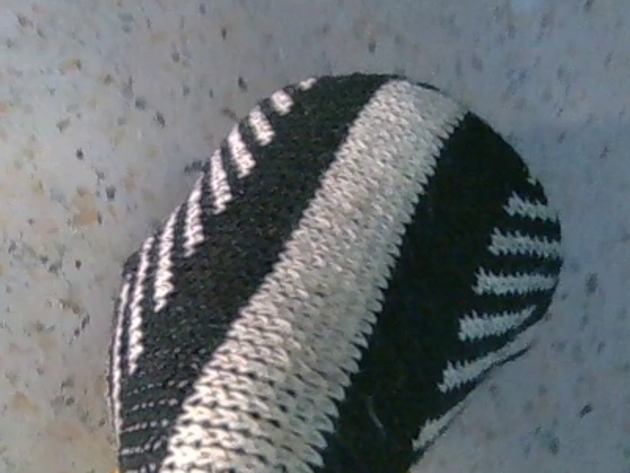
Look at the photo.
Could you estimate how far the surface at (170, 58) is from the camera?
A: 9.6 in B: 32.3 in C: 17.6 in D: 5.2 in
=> D
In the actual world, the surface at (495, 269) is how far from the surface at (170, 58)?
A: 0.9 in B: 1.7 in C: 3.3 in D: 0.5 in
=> C
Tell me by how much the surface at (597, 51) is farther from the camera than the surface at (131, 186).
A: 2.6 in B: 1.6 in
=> B
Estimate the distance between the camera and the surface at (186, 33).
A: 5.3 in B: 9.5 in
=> A
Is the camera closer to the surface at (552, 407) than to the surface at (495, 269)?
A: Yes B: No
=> B
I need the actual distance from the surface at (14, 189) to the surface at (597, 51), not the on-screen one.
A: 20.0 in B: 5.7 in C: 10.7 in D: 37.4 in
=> B
